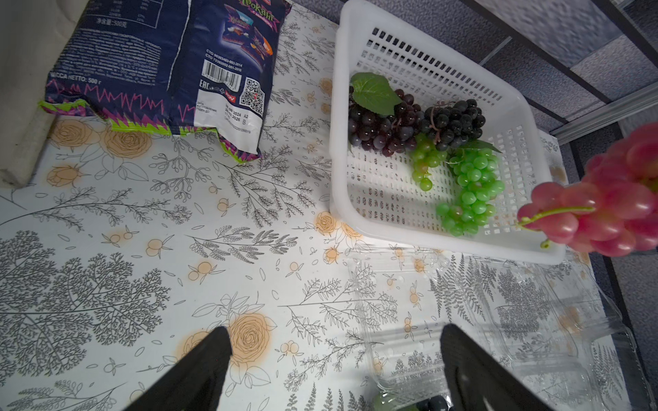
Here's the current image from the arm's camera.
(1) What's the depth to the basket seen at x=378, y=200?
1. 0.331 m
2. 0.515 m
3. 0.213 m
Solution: 1.
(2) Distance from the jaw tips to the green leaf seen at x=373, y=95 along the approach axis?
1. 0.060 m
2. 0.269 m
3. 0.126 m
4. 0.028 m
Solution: 2.
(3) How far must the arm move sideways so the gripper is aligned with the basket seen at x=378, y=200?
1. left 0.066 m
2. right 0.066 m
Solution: 2.
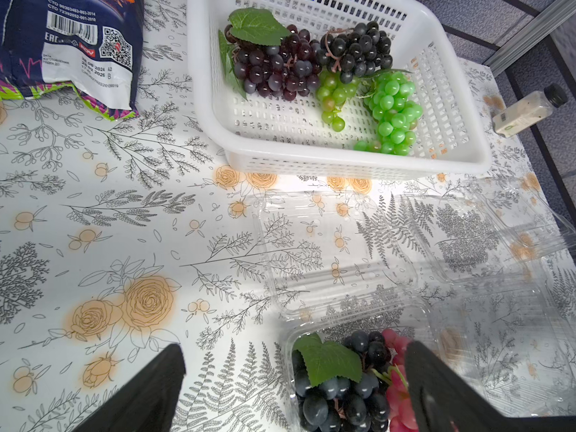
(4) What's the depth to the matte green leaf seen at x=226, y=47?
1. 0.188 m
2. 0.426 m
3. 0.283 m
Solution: 3.
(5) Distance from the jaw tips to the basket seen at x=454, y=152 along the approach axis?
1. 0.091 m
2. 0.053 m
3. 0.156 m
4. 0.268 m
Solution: 4.
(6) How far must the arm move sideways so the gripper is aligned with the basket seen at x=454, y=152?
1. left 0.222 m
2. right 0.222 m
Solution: 2.
